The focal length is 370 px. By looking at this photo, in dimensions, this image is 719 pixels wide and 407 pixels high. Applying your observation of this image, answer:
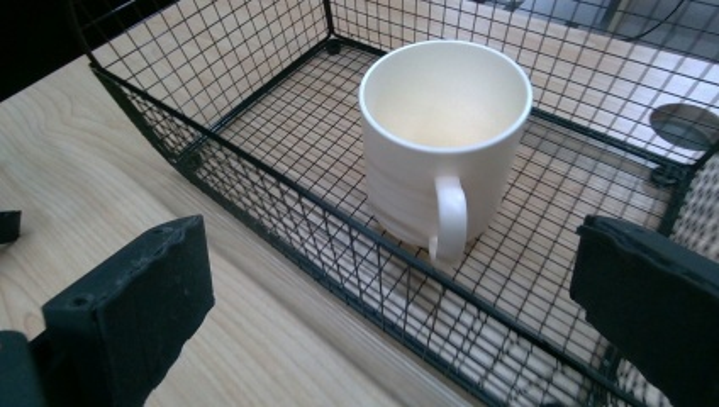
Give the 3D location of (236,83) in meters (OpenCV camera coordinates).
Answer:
(-0.118, -0.115, 0.356)

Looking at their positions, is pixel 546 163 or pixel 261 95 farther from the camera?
pixel 261 95

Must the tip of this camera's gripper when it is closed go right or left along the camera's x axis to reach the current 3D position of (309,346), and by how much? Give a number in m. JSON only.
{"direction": "left", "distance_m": 0.037}

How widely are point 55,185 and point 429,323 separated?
32.2 centimetres

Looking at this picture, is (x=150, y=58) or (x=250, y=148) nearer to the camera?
(x=250, y=148)

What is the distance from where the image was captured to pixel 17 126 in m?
0.358

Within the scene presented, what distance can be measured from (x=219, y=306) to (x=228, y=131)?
0.514 feet

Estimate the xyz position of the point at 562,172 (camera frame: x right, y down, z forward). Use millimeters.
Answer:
(142, -22, 257)

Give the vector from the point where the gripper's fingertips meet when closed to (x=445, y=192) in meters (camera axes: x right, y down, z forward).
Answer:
(0.026, -0.011, 0.037)

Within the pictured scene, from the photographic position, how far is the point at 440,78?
0.668 ft

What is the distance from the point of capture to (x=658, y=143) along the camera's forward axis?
261 millimetres

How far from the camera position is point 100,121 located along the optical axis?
0.347m

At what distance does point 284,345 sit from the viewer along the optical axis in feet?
0.697

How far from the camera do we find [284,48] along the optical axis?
1.255 ft

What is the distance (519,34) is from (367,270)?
0.907 feet

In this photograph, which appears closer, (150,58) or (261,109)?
(261,109)

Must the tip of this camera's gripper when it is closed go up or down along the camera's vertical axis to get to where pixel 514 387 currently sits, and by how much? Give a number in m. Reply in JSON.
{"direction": "down", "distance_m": 0.082}

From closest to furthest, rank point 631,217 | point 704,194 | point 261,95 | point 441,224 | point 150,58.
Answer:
point 441,224 < point 704,194 < point 631,217 < point 261,95 < point 150,58

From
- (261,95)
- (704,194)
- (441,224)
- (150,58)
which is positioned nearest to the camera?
(441,224)

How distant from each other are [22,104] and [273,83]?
0.270 meters

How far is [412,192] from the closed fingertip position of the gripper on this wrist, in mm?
61

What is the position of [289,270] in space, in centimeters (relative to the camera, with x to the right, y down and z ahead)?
(-4.5, 4.4, 23.8)

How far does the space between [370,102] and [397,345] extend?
13.2cm

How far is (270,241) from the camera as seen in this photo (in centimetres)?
25.0

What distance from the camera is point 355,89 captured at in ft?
1.087

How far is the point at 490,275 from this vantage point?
0.220 metres

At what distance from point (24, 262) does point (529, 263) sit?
349 mm
